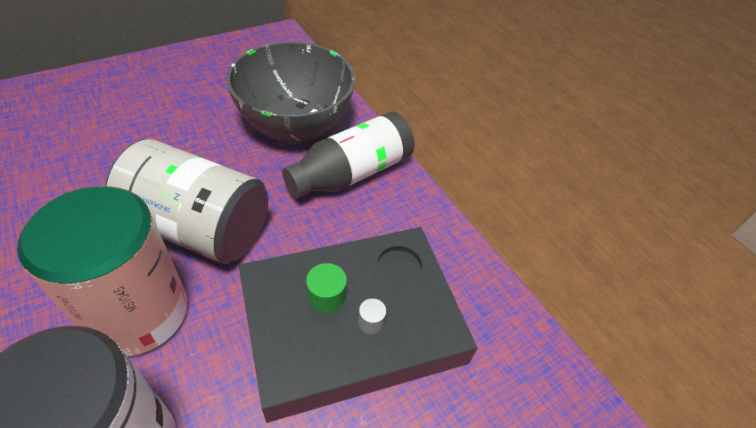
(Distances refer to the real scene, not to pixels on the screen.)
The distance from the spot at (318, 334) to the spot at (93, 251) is 153 millimetres.
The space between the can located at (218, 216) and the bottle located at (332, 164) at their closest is 27 millimetres.
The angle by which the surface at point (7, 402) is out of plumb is 90°.
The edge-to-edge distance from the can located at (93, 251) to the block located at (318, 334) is 44 millimetres.
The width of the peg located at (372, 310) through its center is 19 millimetres.
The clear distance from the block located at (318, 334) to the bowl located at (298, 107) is 129 millimetres.
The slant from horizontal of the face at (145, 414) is 90°.
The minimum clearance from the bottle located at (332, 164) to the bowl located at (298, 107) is 14 millimetres.
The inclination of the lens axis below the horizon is 50°.
